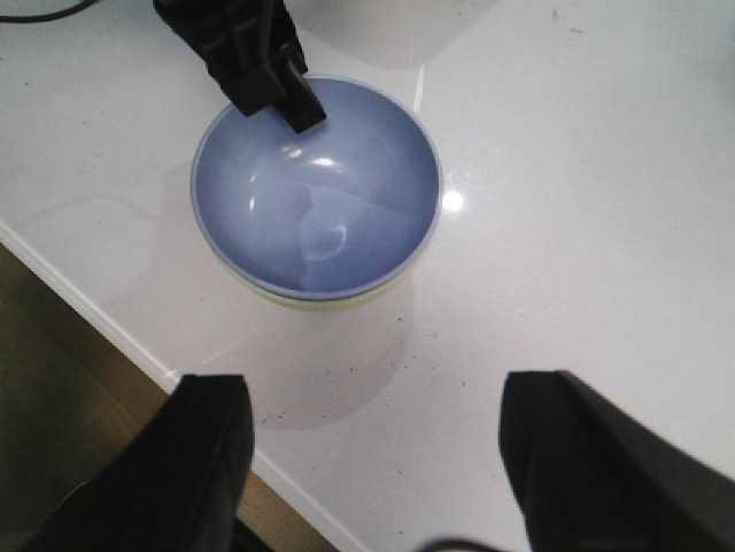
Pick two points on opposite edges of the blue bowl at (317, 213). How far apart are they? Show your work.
Physical size: about 13.4 cm
Opposite edges: (203, 233), (433, 150)
Size in the image = sqrt((433 - 203)^2 + (233 - 150)^2) = 245 px
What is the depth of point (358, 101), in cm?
33.5
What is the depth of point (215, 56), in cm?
26.5
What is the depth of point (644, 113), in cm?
42.5
